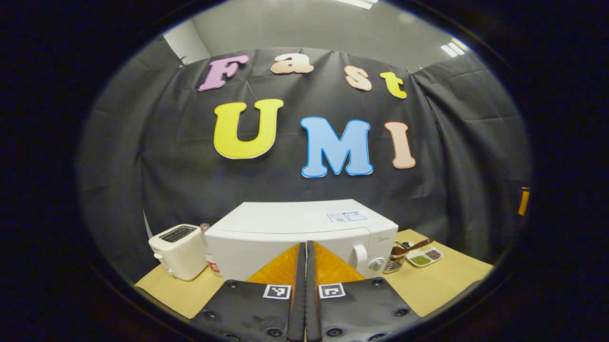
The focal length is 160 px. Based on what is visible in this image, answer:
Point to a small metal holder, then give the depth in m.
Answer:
(395, 261), 0.351 m

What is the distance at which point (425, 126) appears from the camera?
79.1 cm

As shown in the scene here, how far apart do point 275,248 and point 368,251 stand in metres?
0.205

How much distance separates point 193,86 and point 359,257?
117.6 centimetres

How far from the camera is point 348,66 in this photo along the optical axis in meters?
0.740

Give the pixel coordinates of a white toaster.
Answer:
(177, 249)

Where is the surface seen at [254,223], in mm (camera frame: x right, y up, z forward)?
(-115, -133, 321)

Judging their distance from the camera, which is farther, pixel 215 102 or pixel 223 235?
pixel 215 102

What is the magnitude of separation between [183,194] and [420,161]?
1.354 m

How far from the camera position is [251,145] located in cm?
63.1

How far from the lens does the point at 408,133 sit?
776 millimetres

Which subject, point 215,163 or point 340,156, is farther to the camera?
point 340,156

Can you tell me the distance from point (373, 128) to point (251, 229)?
2.579ft

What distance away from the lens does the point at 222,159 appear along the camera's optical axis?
0.603m

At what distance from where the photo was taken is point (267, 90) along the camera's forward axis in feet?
2.180

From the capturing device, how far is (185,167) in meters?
0.564

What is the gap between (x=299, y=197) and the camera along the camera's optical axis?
677 mm

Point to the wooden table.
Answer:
[442, 280]

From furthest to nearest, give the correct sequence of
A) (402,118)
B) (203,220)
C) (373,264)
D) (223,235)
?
(402,118), (203,220), (373,264), (223,235)

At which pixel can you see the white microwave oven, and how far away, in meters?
(304, 227), 0.304 meters

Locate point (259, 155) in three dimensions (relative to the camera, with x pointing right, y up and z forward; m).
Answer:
(-0.196, 0.088, 0.638)
